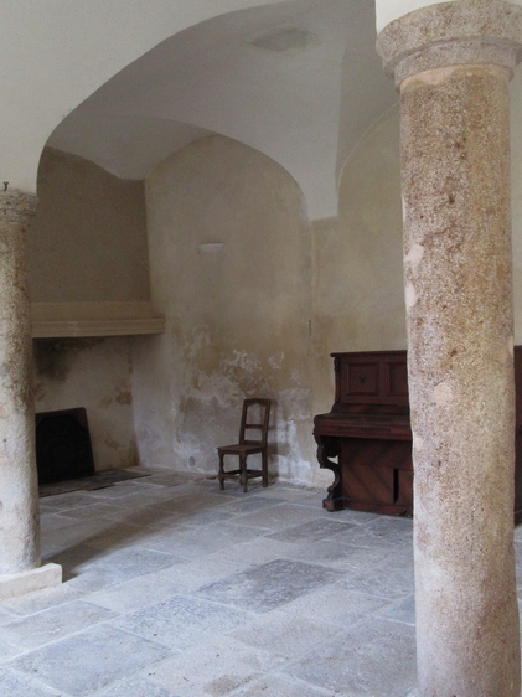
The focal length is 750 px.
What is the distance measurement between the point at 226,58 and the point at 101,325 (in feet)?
11.4

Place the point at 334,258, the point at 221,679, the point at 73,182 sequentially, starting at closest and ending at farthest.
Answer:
the point at 221,679, the point at 334,258, the point at 73,182

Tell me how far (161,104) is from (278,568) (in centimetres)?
420

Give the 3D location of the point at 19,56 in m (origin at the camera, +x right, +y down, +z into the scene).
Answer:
(-1.44, -1.74, 4.43)

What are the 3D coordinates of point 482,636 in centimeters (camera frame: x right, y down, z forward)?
(69, 89, 233)

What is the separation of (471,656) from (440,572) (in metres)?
0.27

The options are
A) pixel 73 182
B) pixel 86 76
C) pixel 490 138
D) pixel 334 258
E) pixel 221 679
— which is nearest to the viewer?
pixel 490 138

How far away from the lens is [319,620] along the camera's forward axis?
3886 millimetres

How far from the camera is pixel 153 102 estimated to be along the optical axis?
6677mm

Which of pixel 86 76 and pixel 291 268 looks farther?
pixel 291 268

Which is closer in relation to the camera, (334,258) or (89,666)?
(89,666)

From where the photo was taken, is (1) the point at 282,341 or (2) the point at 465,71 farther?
(1) the point at 282,341

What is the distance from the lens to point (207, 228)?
8.31m

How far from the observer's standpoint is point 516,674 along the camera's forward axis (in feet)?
7.91

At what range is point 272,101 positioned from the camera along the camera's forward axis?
6629 mm

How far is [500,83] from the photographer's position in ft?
7.74

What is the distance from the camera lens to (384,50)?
2487mm

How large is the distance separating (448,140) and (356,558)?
3.31m

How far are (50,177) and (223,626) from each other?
589 cm

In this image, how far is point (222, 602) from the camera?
4259mm

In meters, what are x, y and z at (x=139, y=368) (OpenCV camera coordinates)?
(-1.49, 0.25, 9.26)

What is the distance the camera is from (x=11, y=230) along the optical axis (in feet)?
15.1

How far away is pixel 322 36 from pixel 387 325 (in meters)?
2.59
